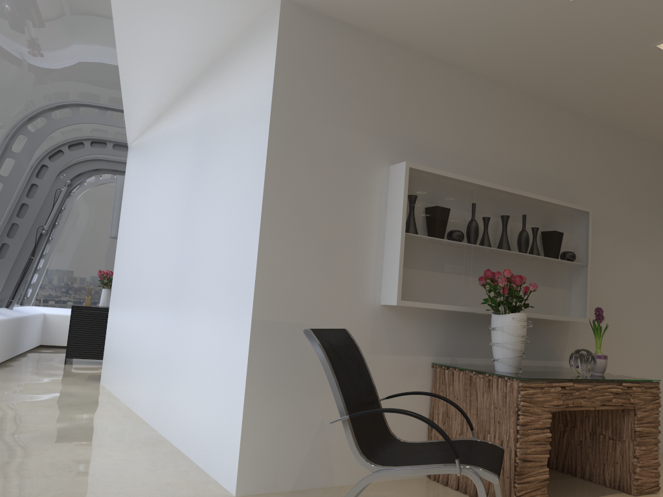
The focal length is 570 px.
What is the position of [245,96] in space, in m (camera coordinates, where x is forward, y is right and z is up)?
(3.79, -0.57, 1.00)

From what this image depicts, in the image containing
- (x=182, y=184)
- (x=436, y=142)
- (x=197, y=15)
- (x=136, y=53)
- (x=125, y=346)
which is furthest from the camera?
(x=125, y=346)

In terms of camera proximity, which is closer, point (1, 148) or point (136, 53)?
point (136, 53)

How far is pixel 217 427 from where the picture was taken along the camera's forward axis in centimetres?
349

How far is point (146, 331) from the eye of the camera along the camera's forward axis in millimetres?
5231

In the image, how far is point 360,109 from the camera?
3.72 metres

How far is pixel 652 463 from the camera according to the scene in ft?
12.6

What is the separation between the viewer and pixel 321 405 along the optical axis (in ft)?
11.3

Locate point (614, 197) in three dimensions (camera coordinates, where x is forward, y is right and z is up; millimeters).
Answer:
(5097, 2509, 451)

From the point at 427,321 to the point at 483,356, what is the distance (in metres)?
0.59

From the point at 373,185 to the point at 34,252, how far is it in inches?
283

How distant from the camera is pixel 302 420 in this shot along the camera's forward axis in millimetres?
3380

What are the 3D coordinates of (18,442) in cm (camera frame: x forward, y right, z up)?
(391, -213, -132)

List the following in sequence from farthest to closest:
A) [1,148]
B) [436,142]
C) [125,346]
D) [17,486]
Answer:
1. [1,148]
2. [125,346]
3. [436,142]
4. [17,486]

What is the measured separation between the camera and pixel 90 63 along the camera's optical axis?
5540 mm

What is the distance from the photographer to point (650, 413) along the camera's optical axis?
12.7 feet

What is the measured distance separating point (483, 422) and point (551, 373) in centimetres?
70

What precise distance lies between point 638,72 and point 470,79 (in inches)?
45.9

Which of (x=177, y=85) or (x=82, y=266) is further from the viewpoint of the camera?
(x=82, y=266)

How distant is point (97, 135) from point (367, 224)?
576 cm

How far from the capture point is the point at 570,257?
176 inches

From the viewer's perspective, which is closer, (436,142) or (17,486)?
(17,486)

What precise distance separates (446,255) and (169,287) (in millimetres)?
2336
